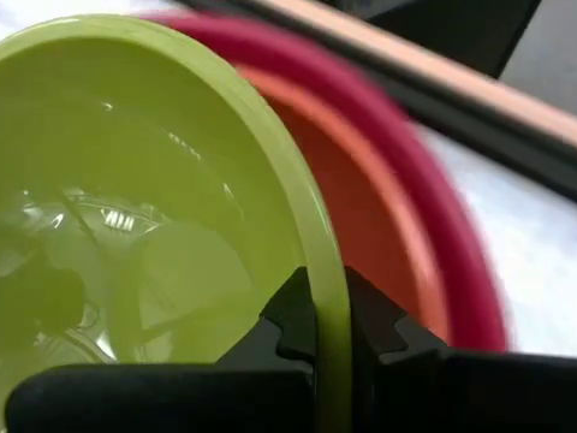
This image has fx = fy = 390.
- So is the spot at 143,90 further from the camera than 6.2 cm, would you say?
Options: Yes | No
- Yes
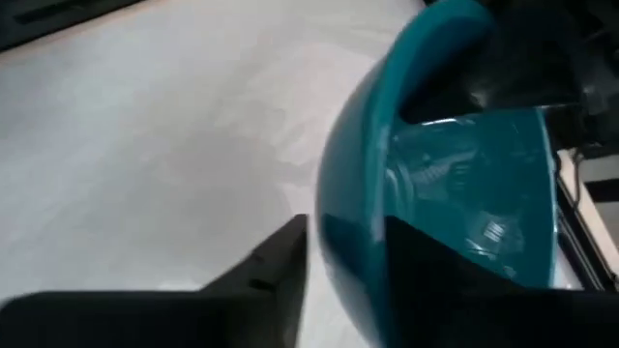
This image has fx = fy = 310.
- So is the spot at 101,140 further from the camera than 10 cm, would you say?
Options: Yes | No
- Yes
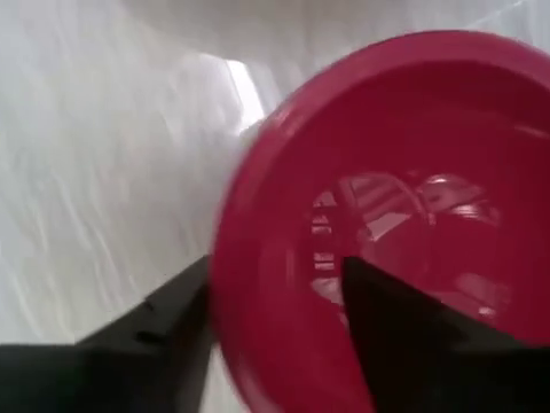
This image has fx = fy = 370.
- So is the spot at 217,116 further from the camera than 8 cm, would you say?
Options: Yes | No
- Yes
